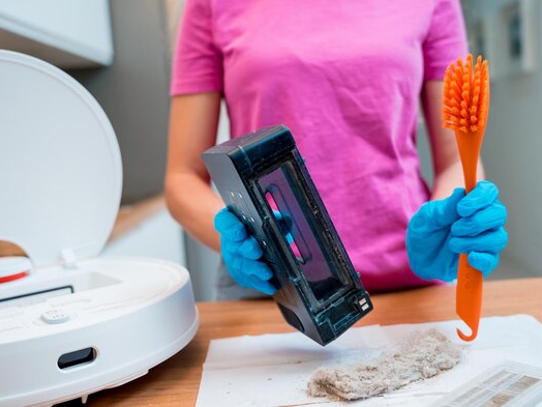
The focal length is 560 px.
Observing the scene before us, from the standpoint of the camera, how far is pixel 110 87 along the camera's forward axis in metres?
1.52

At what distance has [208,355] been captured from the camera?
60cm

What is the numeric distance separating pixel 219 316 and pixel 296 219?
0.87ft

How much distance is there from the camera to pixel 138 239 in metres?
1.31

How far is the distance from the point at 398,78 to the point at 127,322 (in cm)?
53

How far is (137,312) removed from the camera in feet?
1.67

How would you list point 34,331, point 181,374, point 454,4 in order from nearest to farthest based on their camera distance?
point 34,331, point 181,374, point 454,4

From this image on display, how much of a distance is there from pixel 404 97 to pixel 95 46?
858 mm

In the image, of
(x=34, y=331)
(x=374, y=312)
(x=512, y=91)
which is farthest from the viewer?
(x=512, y=91)

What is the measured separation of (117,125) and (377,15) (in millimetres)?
917

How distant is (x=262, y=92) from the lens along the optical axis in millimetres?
810

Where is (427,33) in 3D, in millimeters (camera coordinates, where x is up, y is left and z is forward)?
(256, -237, 847)

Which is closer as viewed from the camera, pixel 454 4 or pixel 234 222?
pixel 234 222

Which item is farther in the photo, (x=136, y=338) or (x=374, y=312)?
(x=374, y=312)

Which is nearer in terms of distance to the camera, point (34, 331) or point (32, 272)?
point (34, 331)

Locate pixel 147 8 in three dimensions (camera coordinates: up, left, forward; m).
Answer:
(0.55, 0.35, 1.60)

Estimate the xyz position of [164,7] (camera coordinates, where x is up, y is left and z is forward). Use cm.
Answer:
(57, 31, 164)

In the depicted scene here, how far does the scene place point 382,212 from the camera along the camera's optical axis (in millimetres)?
818

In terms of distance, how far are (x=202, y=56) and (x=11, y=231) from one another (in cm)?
39

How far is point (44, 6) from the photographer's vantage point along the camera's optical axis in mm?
1091

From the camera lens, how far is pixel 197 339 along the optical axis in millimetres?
662

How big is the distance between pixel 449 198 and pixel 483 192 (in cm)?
5

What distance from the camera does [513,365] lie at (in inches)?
19.9
